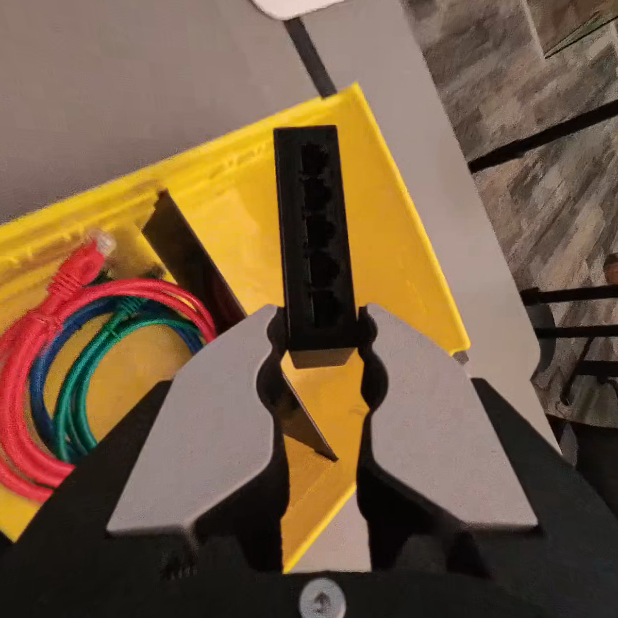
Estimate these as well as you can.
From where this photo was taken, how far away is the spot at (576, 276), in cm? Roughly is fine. Depth: 226cm.
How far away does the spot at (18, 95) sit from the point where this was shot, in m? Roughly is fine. Roughly 0.25m from the viewpoint.
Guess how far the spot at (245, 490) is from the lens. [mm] 68mm, roughly.
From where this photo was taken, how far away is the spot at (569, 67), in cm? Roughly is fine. Somewhere near 242cm.
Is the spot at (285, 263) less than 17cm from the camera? yes
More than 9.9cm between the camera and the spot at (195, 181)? yes
